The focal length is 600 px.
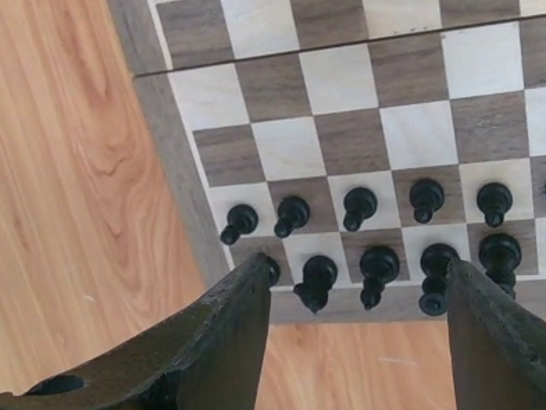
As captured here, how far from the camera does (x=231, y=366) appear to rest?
0.102 meters

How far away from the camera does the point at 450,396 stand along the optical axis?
13.68 inches

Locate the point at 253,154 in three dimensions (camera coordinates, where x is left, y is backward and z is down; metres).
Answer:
(0.008, -0.290, -0.024)

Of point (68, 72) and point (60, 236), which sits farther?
point (60, 236)

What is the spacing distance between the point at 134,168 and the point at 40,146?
57 mm

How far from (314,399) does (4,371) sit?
0.773 ft

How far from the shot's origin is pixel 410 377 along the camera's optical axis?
35.1 cm

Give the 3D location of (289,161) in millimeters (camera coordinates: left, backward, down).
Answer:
(-9, -285, -20)

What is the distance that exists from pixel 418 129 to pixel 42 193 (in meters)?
0.235

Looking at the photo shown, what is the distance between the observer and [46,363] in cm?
45.0

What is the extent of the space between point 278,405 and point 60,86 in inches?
9.17

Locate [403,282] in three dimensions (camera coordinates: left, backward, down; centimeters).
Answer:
(-6.5, -29.4, 3.9)

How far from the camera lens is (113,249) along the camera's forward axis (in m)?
0.381

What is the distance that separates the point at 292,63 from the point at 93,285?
21.5cm

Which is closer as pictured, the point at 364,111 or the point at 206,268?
the point at 364,111

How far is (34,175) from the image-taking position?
1.233 feet

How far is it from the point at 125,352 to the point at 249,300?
0.032 meters

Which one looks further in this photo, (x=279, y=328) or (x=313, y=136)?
(x=279, y=328)

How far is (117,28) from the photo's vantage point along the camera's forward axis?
11.18 inches

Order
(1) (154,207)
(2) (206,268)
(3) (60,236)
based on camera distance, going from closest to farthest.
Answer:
(2) (206,268) → (1) (154,207) → (3) (60,236)

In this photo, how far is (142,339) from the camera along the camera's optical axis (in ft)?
0.317

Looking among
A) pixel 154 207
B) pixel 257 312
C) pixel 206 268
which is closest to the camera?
pixel 257 312

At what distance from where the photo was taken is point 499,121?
24.3 cm
